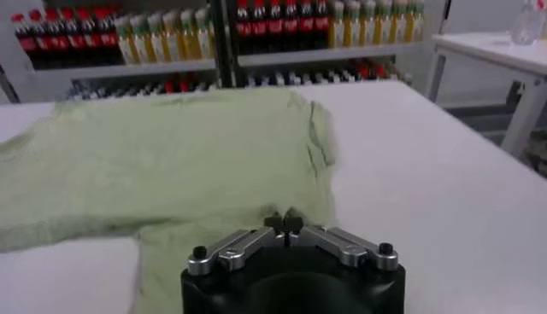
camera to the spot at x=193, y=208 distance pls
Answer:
approx. 32.4 centimetres
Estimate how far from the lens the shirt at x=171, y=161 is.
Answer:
approx. 42.0 centimetres
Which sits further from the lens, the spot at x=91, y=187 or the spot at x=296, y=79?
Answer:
the spot at x=296, y=79
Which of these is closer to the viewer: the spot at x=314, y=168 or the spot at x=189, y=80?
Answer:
the spot at x=314, y=168
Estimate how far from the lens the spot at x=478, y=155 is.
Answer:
approx. 39.0 centimetres
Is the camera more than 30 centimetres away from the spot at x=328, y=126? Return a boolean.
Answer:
true
